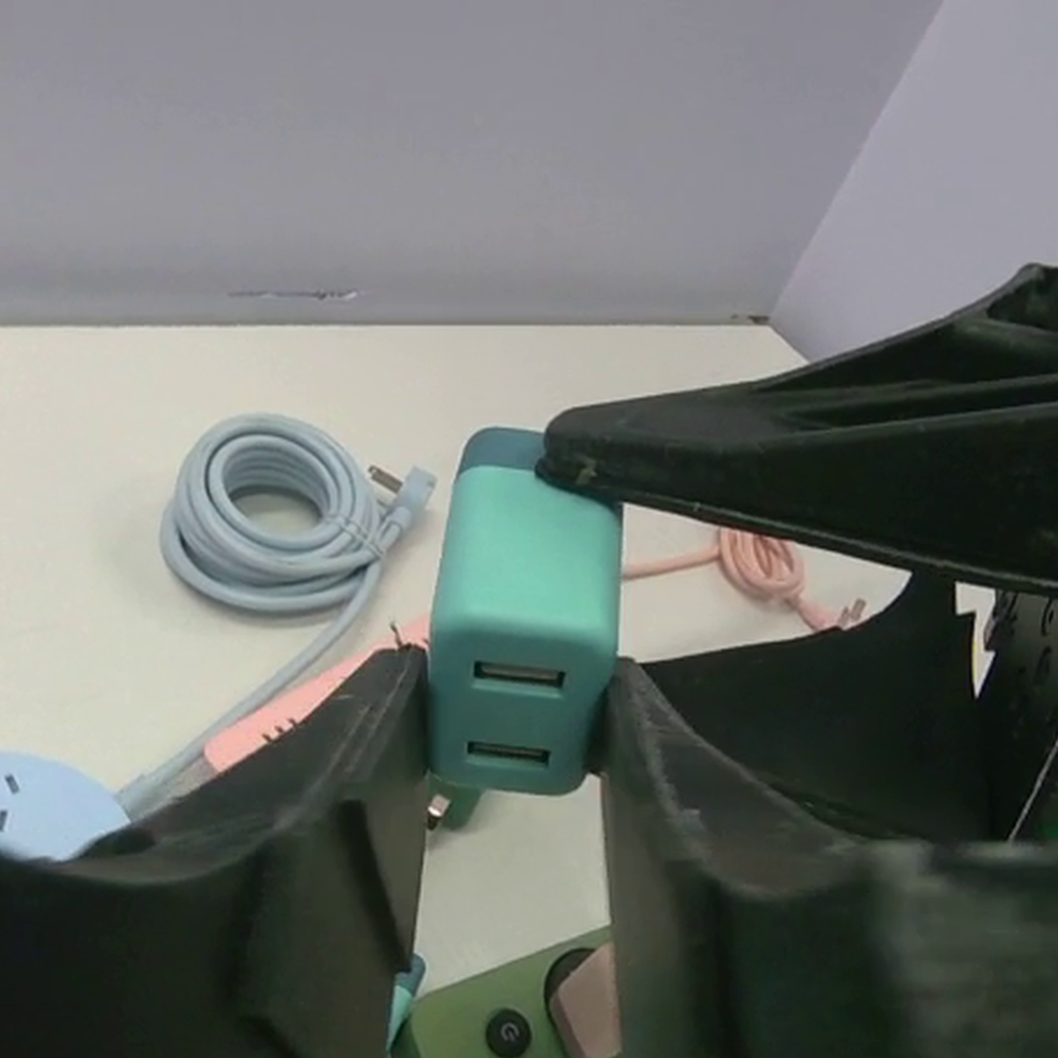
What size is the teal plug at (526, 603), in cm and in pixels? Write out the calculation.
Real size ≈ 5.5 cm
Endpoints: (513, 792), (538, 433)
Size in pixels = sqrt((538 - 513)^2 + (792 - 433)^2) = 360 px
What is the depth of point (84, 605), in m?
0.407
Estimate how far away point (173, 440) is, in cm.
50.3
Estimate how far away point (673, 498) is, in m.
0.130
